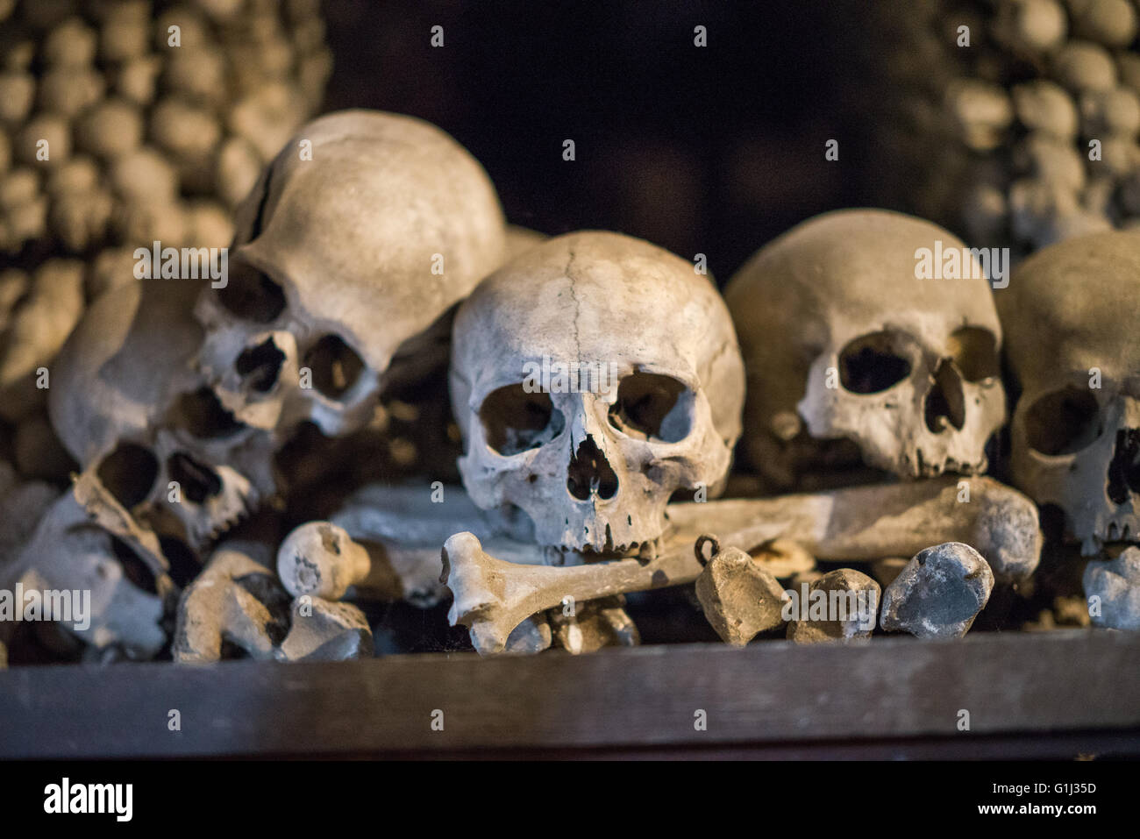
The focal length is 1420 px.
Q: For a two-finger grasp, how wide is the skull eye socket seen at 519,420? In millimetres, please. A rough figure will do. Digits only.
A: 41
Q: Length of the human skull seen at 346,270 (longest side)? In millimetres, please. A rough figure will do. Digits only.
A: 175
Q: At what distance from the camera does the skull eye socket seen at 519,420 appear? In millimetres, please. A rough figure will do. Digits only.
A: 676
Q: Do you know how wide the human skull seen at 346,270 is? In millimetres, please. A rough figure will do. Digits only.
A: 121
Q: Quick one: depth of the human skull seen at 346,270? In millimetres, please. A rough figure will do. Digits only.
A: 689
